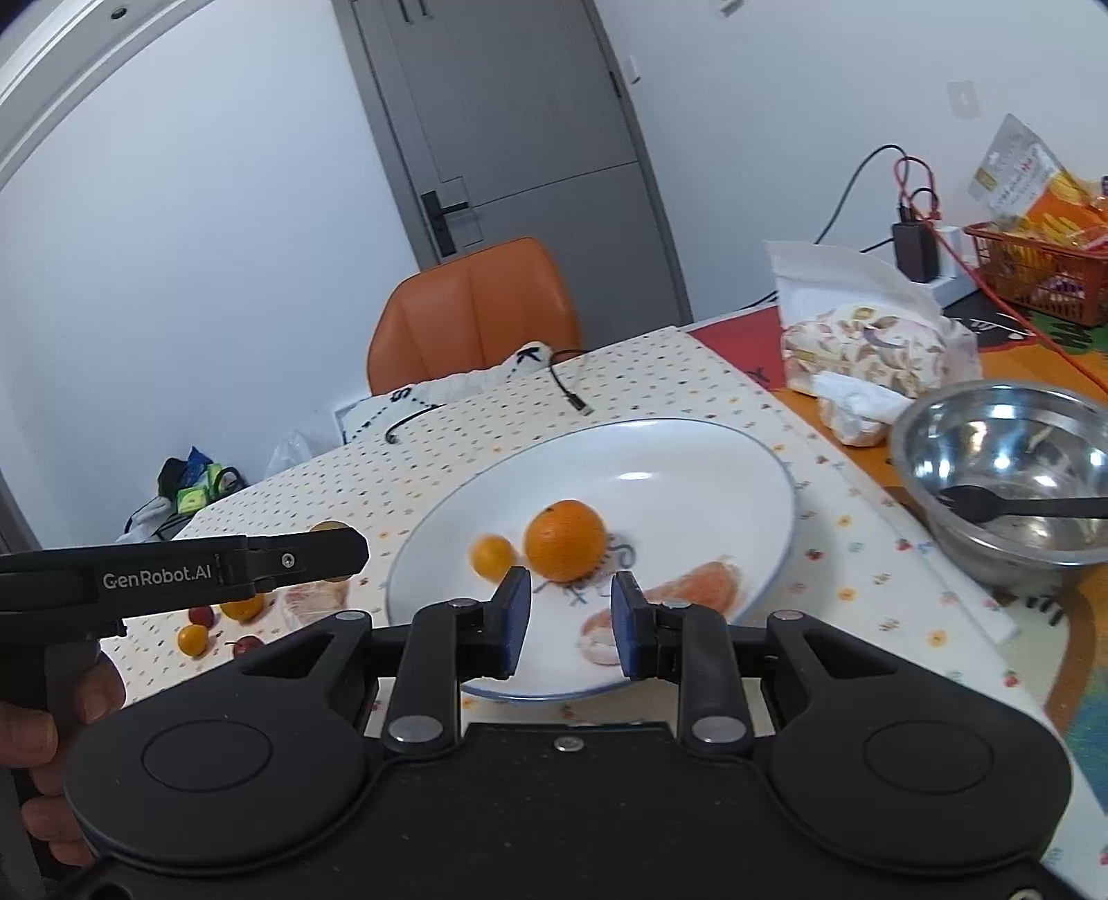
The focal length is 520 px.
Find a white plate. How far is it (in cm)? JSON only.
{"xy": [683, 491], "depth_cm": 28.7}
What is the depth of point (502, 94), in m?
1.45
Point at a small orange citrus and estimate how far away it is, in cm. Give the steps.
Location: (567, 538)
Edge pixels: (538, 515), (593, 570)
Span in the image = sqrt((593 - 538)**2 + (570 - 515)**2) = 78 px
True span ~ 3.9 cm
Distance = focal length * true span / span in the image = 520 * 3.9 / 78 = 26.0 cm
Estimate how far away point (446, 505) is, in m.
0.31
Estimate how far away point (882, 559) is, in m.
0.21
